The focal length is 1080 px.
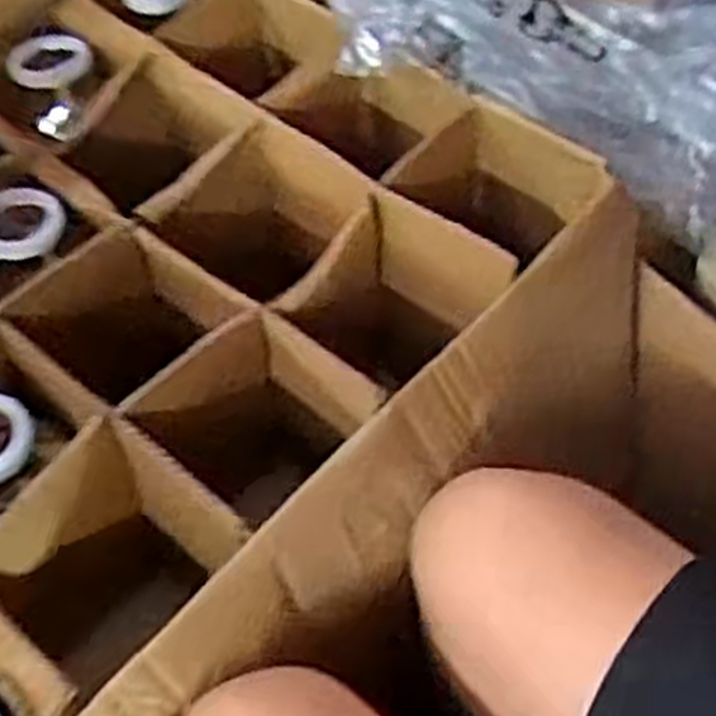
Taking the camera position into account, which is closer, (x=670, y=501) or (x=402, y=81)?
(x=670, y=501)

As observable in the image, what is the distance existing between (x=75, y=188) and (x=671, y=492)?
1.458 ft

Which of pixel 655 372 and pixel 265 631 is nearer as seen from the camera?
pixel 265 631

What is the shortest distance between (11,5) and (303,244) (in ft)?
1.042

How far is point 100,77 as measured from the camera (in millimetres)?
844

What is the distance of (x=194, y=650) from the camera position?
0.540 metres

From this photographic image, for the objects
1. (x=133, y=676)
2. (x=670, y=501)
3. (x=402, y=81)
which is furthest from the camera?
(x=402, y=81)

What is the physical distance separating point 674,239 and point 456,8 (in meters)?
0.213

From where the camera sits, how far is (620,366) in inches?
28.30

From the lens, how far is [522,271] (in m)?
0.637

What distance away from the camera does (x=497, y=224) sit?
0.820 metres

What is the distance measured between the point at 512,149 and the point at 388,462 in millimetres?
276

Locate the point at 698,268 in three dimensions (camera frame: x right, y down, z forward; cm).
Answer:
(23.3, -6.1, 73.2)

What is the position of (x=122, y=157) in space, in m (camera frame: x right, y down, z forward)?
(-0.184, -0.157, 0.854)

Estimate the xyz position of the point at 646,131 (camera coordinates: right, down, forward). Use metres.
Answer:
(0.196, -0.154, 0.729)

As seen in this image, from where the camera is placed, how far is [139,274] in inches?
27.42

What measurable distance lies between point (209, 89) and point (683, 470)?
42.3 centimetres

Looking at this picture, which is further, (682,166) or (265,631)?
(682,166)

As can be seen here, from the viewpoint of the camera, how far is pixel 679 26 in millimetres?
734

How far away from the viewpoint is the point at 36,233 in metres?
0.709

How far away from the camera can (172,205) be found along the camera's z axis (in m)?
0.741

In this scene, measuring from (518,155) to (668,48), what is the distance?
12.5cm

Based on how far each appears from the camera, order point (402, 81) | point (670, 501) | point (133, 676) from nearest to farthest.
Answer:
point (133, 676) → point (670, 501) → point (402, 81)
